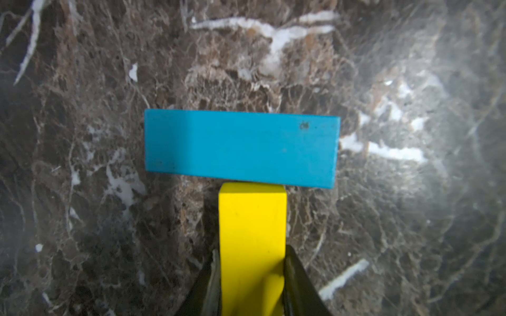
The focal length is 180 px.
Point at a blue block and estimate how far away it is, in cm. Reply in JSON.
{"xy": [257, 147], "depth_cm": 7.8}
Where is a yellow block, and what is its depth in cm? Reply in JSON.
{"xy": [252, 203], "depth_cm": 7.6}
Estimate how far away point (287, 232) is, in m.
0.096
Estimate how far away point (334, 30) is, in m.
0.082
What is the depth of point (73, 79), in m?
0.107
